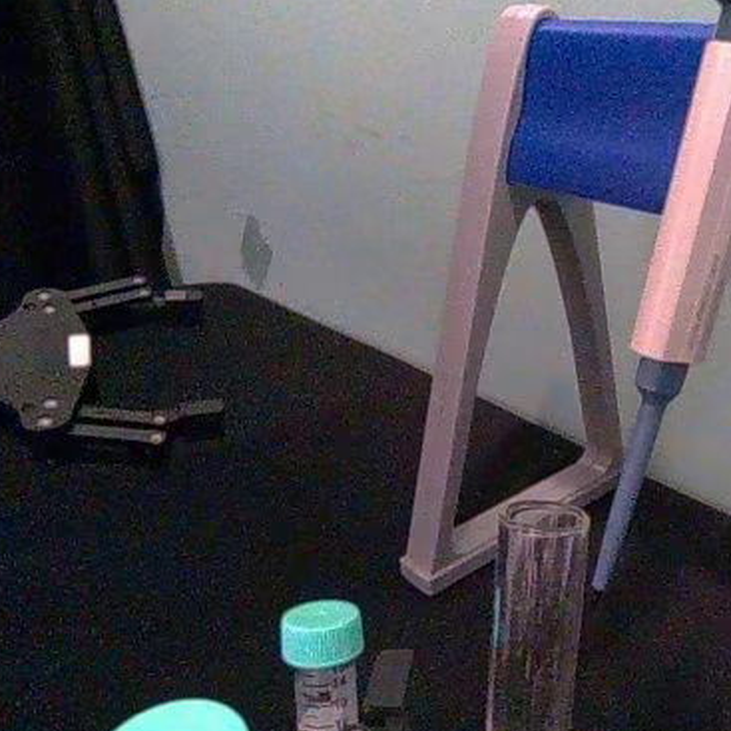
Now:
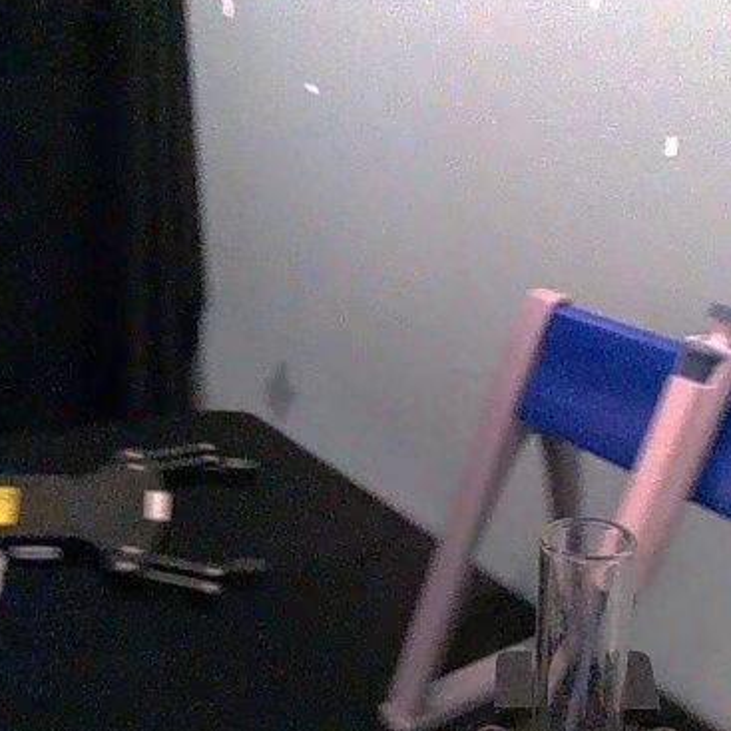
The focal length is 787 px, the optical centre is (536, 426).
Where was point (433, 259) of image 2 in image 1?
[392, 45]
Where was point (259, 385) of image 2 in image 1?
[231, 248]
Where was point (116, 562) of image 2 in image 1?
[30, 420]
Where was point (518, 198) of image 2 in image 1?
out of view
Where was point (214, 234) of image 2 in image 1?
[150, 79]
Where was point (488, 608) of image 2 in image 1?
[509, 442]
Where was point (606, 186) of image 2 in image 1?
out of view
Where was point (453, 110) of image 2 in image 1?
out of view
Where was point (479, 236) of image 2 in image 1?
out of view
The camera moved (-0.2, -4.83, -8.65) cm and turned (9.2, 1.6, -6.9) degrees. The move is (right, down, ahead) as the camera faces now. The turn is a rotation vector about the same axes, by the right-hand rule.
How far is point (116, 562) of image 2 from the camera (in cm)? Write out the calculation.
In image 1: (30, 420)
Lens distortion: small
Corrected for the turn = (30, 420) rotated by (-9.2, -1.6, 6.9) degrees = (-8, 484)
Parallax in x = -8 - 116 = -124 px
Pixels from centre = -8 - 536 = -544 px
Depth = (focal length * move right - pixels from centre * move ahead) / parallax = (787 * (-0.2) - (-544) * (-8.65)) / (-124) = (-157.4 - 4705.6) / (-124) = -4863 / (-124) = 39.2 cm
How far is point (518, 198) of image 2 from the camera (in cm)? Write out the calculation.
In image 1: out of view, so can't triangulate
Depth by eye ~ 59.7 cm
